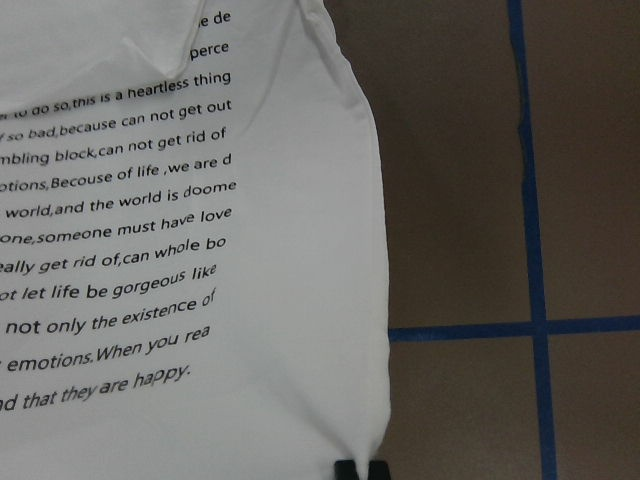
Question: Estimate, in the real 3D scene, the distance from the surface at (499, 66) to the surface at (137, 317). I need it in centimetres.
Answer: 28.8cm

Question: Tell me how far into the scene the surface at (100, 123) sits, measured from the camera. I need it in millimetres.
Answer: 304mm

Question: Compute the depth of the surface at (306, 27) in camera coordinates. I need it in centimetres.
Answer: 29.0cm

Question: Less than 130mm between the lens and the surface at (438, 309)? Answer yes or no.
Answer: No

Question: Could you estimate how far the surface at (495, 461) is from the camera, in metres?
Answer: 0.314m

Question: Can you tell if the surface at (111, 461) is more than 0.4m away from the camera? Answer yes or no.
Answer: No

